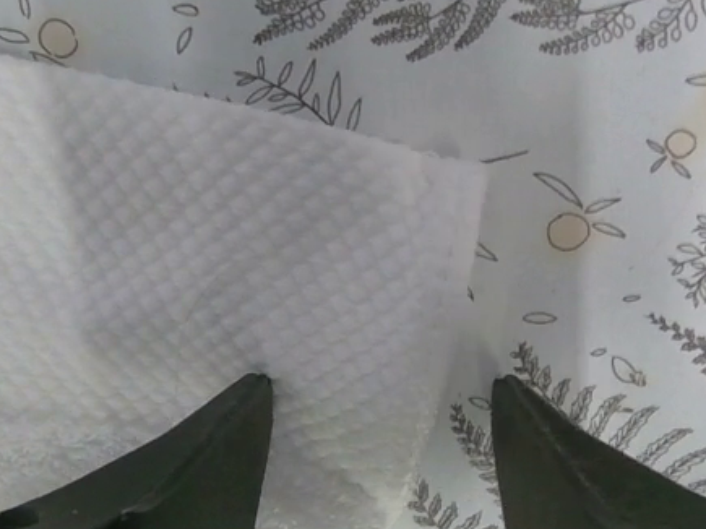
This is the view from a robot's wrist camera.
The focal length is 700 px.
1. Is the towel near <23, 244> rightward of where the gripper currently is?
no
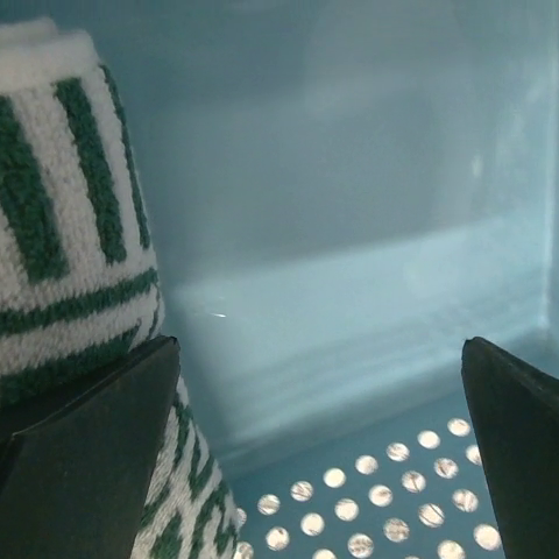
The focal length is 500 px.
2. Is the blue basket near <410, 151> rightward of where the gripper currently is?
yes
